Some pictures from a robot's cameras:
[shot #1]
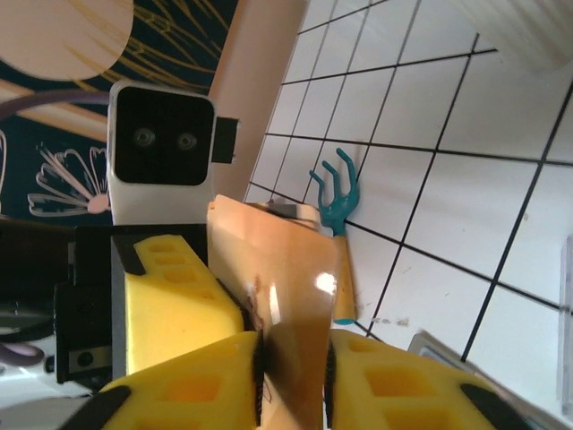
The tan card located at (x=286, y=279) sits 81mm from the camera.
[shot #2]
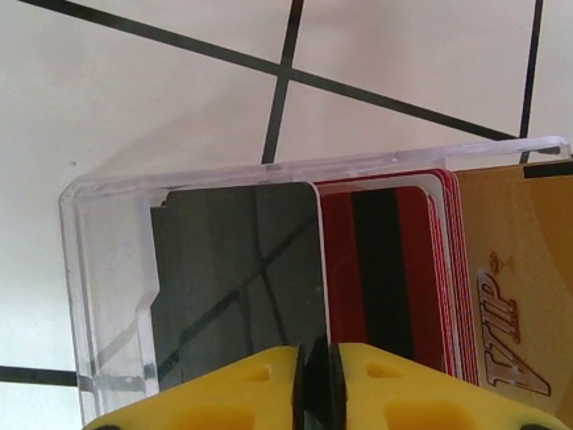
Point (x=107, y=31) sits 148mm from the camera.
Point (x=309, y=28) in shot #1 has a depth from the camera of 647mm.
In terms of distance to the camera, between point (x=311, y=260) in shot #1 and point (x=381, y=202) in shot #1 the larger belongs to point (x=381, y=202) in shot #1.
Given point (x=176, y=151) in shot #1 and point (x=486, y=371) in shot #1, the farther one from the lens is point (x=486, y=371) in shot #1.
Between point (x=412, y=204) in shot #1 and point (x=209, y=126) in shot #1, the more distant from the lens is point (x=412, y=204) in shot #1.
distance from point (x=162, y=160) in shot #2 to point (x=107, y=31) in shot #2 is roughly 40mm
